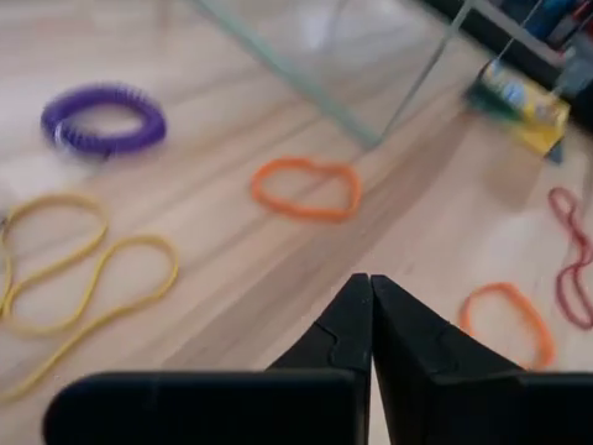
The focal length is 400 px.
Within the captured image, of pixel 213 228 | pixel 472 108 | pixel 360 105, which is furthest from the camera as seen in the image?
pixel 472 108

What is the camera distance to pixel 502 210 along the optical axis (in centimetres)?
29.3

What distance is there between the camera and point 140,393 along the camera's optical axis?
1.42 inches

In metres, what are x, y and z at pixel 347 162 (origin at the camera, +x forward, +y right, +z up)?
(0.266, 0.035, 0.040)

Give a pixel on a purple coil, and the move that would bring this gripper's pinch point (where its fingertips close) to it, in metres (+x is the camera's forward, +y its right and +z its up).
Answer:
(103,120), offset (0.112, -0.121, 0.074)

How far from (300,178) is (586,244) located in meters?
0.25

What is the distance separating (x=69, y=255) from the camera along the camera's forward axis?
0.17m

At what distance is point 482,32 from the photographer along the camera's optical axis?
0.49m

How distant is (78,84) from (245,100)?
0.308ft

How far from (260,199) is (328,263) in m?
0.05

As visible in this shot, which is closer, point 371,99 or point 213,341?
point 213,341

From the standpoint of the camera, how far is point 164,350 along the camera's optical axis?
159mm

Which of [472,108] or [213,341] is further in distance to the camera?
[472,108]

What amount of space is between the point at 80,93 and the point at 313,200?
134 millimetres

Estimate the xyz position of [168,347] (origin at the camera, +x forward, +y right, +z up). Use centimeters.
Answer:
(16.0, -4.9, -4.9)

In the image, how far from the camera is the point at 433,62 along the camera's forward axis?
0.23 m

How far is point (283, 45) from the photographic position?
33.0 cm

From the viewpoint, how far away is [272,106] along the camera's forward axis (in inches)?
10.84
